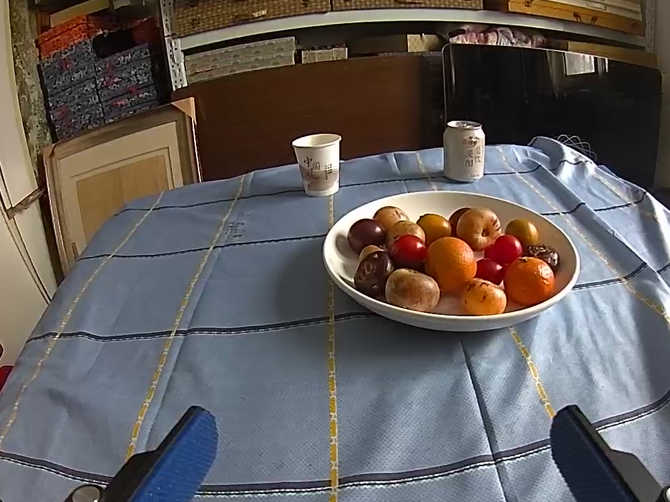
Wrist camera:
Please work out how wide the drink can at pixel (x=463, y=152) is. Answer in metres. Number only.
0.065
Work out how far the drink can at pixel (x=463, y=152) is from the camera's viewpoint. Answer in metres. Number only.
0.598
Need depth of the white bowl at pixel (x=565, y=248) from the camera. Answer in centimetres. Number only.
39.8
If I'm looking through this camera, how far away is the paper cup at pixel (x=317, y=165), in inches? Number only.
22.7
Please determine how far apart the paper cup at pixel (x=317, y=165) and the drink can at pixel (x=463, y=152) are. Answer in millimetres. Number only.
224
